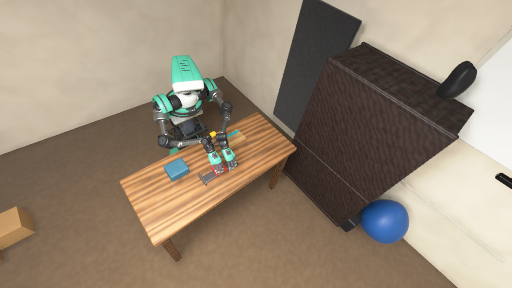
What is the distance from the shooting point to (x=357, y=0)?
1.66 meters

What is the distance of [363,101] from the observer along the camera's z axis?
1.46 meters

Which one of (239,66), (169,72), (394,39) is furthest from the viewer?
(239,66)

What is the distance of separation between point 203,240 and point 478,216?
231.5cm

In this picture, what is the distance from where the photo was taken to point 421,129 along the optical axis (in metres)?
1.26

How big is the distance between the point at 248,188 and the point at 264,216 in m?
0.36

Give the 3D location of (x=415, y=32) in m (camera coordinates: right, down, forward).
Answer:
(1.097, -0.767, 1.483)

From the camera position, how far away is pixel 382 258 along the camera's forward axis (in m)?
2.19

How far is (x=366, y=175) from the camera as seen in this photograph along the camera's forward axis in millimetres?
1717

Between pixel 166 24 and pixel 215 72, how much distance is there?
3.620ft

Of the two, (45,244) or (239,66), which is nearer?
(45,244)

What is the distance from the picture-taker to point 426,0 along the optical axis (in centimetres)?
137.0

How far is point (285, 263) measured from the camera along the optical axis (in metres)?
2.04

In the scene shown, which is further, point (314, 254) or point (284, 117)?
point (284, 117)

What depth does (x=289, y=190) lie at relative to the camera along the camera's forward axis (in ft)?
8.29

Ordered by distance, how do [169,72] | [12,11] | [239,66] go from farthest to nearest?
[239,66] → [169,72] → [12,11]

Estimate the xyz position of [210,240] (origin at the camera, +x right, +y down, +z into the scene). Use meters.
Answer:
(-0.439, 0.932, 2.082)

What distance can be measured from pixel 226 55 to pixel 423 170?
9.554ft

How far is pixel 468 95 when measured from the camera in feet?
4.40

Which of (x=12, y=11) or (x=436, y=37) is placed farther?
(x=12, y=11)

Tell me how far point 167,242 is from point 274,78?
216.2 centimetres

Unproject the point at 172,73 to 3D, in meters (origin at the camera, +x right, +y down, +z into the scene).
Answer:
(-0.580, -0.489, 1.497)

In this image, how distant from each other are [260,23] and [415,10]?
62.10 inches
